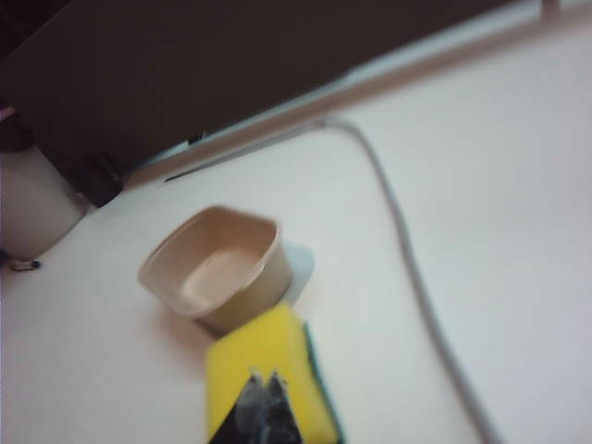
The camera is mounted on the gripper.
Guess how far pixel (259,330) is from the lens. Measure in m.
0.290 m
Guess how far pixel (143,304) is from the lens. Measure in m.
0.505 m
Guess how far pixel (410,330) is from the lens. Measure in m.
0.259 m
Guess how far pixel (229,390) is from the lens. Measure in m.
0.261 m
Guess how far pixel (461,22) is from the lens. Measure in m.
0.580 m
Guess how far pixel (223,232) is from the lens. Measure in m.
0.466 m
